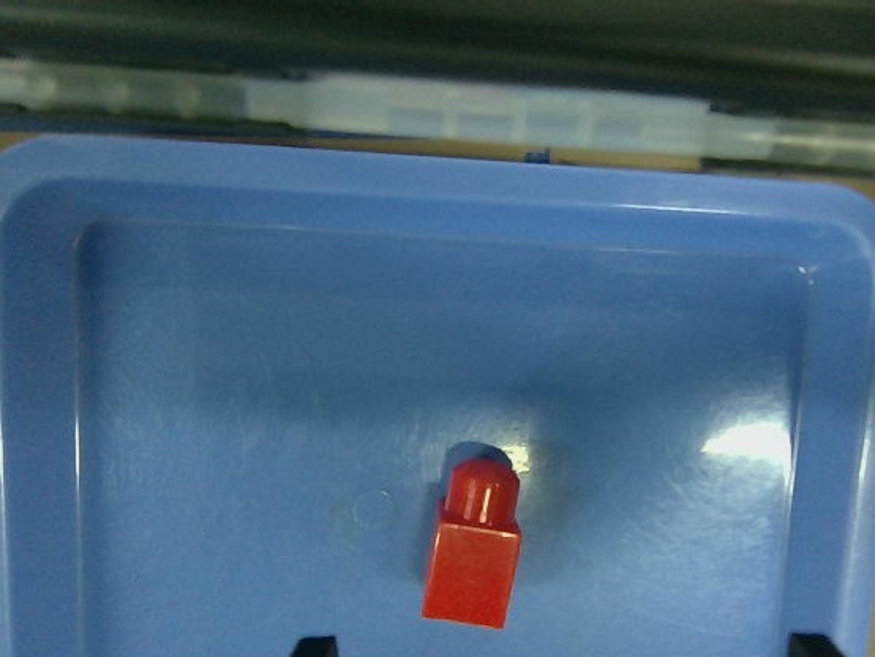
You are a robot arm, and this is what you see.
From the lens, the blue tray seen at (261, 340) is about 27.8 centimetres away.
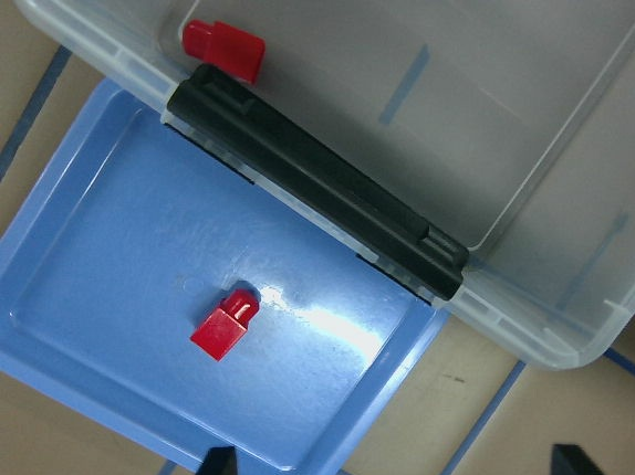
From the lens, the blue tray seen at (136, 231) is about 42.5 centimetres away.
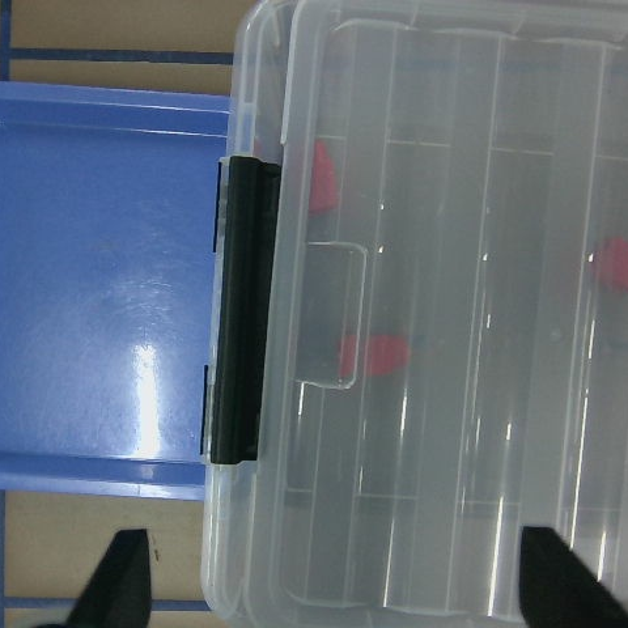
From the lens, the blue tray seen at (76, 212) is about 51.8 centimetres away.
